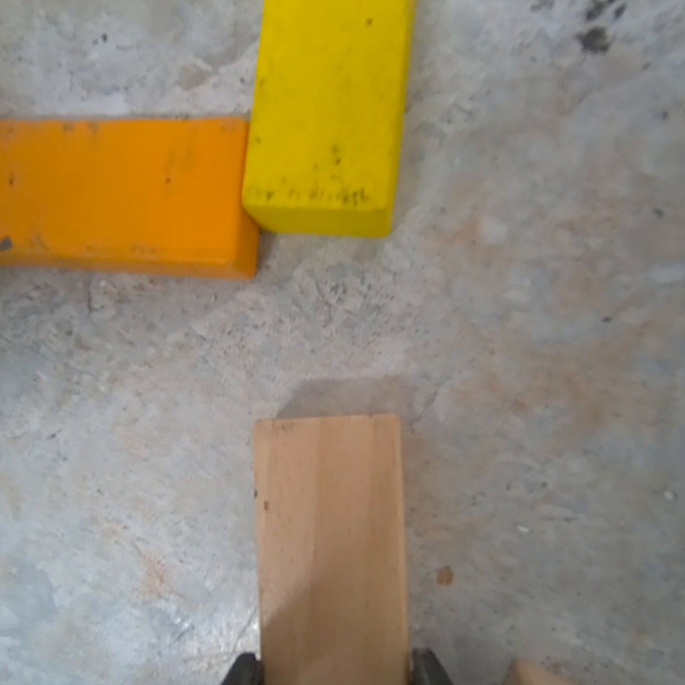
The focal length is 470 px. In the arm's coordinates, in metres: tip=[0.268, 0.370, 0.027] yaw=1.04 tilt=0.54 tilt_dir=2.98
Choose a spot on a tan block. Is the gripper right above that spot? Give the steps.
Tan block: at (331, 539)
Where the gripper would land: (332, 671)
Offset right in the picture ≈ 0.001 m
Offset up in the picture ≈ 0.026 m
Picture right, in the arm's axes = (cos(yaw), sin(yaw)) = (cos(1.04), sin(1.04)) = (0.506, 0.862)
Picture up, in the arm's axes = (-sin(yaw), cos(yaw)) = (-0.862, 0.506)
Move = offset right × picture right + offset up × picture up = 0.001 × (0.506, 0.862) + 0.026 × (-0.862, 0.506) = (-0.022, 0.014) m
Goal = tip + move = (0.268, 0.370) + (-0.022, 0.014) = (0.246, 0.384) m
Distance to move = √((-0.022)² + 0.014²) = 0.026 m
Lined up (within 0.02 m)? 0.026 ≥ 0.02, so no
